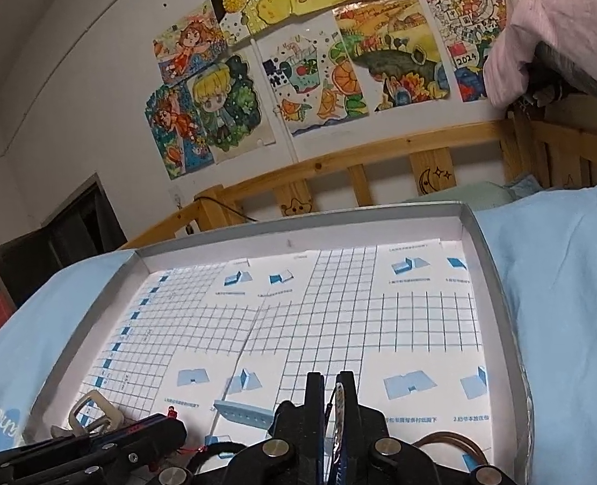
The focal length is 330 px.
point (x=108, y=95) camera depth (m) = 1.216
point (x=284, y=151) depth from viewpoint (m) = 1.076
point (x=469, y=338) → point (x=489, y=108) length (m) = 0.893
